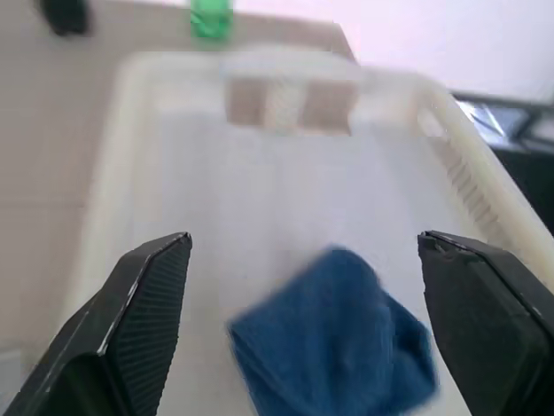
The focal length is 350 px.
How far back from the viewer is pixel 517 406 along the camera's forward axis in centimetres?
6.3

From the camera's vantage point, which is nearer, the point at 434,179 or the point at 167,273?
the point at 167,273

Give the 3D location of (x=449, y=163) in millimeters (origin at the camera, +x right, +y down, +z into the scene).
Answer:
(150, -39, 305)

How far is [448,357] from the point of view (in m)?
0.083

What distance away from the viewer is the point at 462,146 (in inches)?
11.41

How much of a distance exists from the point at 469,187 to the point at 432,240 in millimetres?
221

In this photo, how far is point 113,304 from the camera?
0.063 metres

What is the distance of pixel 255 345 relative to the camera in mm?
171

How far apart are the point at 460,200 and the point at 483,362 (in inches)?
9.72

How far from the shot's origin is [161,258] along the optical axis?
78 millimetres

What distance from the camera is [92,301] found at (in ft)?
0.213

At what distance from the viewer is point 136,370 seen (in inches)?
2.54

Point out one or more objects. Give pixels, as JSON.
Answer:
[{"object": "basket", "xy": [106, 198]}]

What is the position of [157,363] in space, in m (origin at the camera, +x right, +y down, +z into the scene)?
(-0.025, 0.033, 0.073)

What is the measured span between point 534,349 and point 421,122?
320mm

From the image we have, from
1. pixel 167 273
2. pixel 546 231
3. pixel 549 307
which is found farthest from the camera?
pixel 546 231

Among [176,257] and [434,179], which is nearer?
[176,257]
